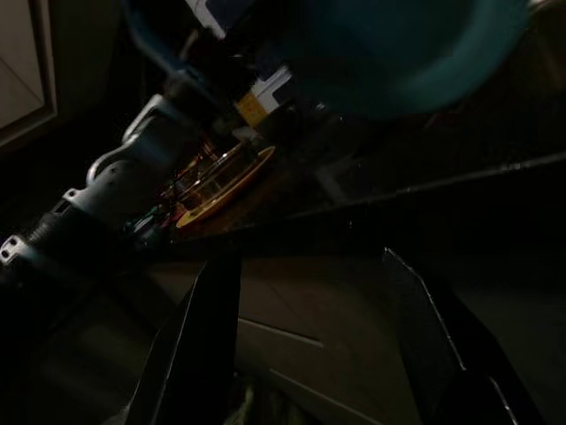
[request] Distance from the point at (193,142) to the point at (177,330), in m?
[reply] It comes to 0.300 m.
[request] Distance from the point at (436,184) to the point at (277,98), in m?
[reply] It comes to 0.610 m.
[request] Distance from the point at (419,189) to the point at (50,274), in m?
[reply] It comes to 0.276 m.
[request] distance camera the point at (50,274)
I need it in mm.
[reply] 274 mm, roughly.
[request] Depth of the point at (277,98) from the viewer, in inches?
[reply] I'd say 30.4 in.
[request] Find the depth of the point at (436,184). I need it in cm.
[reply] 21.4 cm from the camera.
